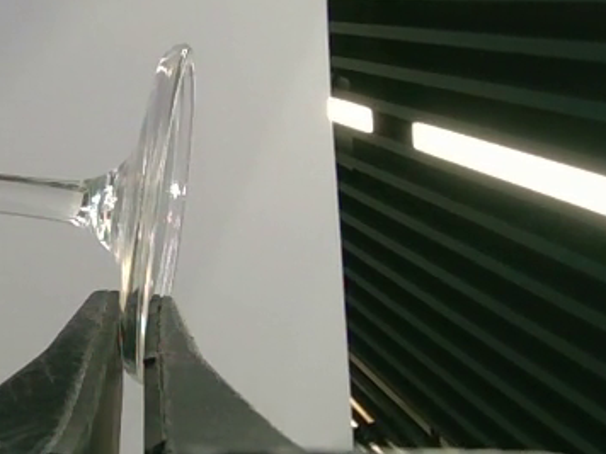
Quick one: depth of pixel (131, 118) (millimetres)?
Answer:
Depth: 754mm.
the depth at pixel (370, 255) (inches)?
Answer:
Its depth is about 138.3in.
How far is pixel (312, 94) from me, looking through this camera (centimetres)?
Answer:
Estimated at 84.5cm.
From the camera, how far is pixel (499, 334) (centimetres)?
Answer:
Pixel (499, 334) sits about 286.3cm away.
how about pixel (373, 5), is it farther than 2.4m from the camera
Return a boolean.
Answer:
true
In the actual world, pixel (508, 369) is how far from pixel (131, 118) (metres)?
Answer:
My estimate is 2.379m.
